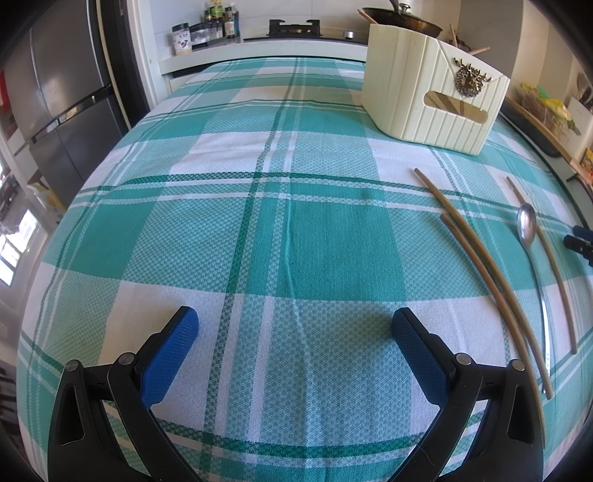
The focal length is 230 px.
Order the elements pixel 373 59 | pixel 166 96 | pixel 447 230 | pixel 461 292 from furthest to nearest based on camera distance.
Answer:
pixel 166 96 > pixel 373 59 > pixel 447 230 > pixel 461 292

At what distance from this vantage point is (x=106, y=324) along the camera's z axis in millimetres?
100

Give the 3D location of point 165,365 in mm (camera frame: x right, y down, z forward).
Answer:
(-51, 47, 71)

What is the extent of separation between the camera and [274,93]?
0.281 m

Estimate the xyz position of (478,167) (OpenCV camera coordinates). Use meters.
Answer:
(0.223, -0.095, 0.199)

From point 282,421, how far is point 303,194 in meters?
0.139

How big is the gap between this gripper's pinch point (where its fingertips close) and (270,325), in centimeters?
2.6

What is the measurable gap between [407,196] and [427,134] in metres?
0.108

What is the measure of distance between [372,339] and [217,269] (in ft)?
0.301

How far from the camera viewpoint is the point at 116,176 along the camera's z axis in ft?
0.590

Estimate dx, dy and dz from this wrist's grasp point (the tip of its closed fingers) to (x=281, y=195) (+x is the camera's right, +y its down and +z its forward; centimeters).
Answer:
(-0.9, -7.0, 2.6)

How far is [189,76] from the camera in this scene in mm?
491

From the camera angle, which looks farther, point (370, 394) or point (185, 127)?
point (185, 127)

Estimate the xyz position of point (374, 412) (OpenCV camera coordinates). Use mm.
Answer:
(37, 78, 81)

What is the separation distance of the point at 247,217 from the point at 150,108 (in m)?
0.672

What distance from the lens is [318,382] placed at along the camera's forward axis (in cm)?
9.2

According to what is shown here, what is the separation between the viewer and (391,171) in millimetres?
176

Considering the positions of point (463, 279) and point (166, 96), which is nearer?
point (463, 279)

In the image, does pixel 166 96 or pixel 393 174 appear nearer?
pixel 393 174

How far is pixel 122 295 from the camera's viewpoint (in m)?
0.112

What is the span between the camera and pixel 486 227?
0.144 metres

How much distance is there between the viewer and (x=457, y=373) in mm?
54

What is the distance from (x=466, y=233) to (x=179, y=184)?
230mm

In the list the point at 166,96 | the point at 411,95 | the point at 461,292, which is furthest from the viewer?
the point at 166,96

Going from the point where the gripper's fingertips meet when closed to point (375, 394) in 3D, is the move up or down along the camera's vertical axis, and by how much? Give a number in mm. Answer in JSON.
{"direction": "down", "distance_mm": 35}

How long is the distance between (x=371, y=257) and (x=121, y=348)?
6.19 inches

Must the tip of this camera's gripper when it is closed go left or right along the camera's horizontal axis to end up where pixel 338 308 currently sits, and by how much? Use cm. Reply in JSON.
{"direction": "right", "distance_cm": 2.3}
